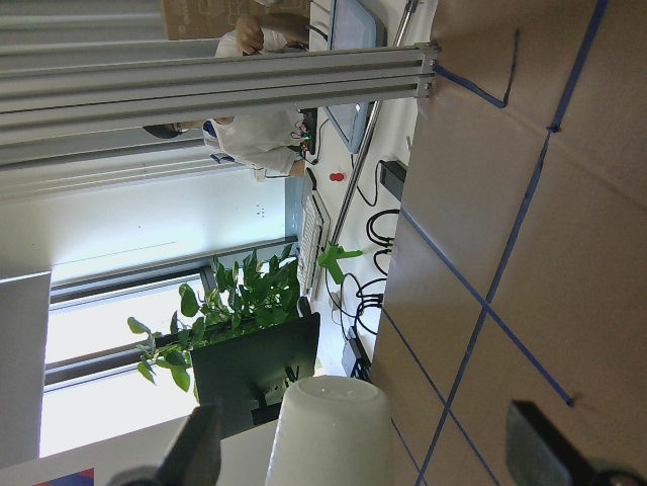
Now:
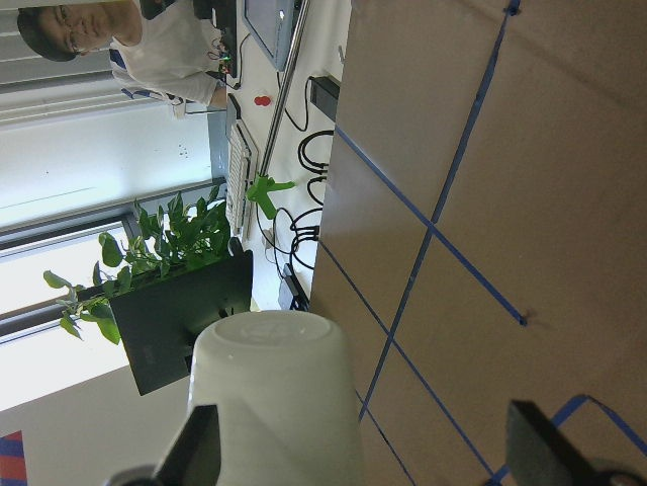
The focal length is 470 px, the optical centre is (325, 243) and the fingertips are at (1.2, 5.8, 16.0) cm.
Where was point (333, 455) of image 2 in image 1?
out of view
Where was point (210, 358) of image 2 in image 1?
[295, 411]
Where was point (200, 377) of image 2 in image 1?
[285, 426]
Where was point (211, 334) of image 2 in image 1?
[297, 390]
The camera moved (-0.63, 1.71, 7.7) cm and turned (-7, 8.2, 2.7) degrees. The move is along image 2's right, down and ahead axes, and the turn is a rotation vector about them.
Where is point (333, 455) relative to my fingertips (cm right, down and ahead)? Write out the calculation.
Same point in image 1: out of view, so can't triangulate
Depth ≈ 18.1 cm
Right of the camera = (x − centre x) × depth / focal length = (333 − 325) × 18.1 / 470 = 0.3 cm
Down from the camera = (y − centre y) × depth / focal length = (455 − 243) × 18.1 / 470 = 8.2 cm
From the fingertips = (right, down, depth) − fingertips = (0.3, 8.2, 18.1) − (1.2, 5.8, 16.0) = (-0.9, 2.4, 2.1) cm
Between the fingers? no
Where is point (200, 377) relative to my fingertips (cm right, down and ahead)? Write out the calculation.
Same point in image 1: (285, 426)
Lens distortion: small
With the camera's turn undone = (285, 426) rotated by (7, -8.2, -2.7) degrees = (226, 369)
Parallax in x = 226 − 200 = 26 px
Pixels from centre = 226 − 325 = -99 px
Depth = (focal length × move right − pixels from centre × move ahead) / parallax = (470 × (-0.63) − (-99) × 7.7) / 26 = (-296.1 − (-762.3)) / 26 = 466.2 / 26 = 17.9 cm
Right of the camera = (x − centre x) × depth / focal length = (200 − 325) × 17.9 / 470 = -4.8 cm
Down from the camera = (y − centre y) × depth / focal length = (377 − 243) × 17.9 / 470 = 5.1 cm
From the fingertips = (right, down, depth) − fingertips = (-4.8, 5.1, 17.9) − (1.2, 5.8, 16.0) = (-6.0, -0.7, 1.9) cm
Between the fingers? no
